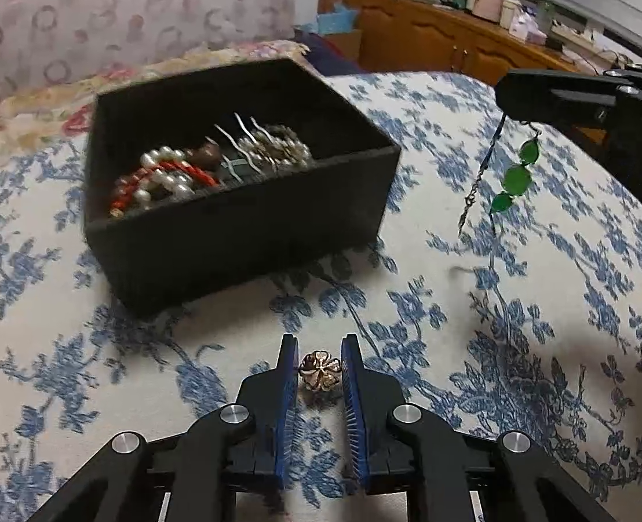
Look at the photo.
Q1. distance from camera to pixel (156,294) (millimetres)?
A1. Maybe 136 millimetres.

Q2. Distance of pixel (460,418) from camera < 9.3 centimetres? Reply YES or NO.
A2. NO

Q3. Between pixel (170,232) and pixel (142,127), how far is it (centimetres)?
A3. Close to 11.9 centimetres.

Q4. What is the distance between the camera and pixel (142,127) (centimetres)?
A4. 19.0 centimetres from the camera.

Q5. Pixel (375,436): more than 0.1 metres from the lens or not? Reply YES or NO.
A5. NO

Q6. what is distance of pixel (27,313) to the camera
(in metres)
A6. About 0.133 metres.

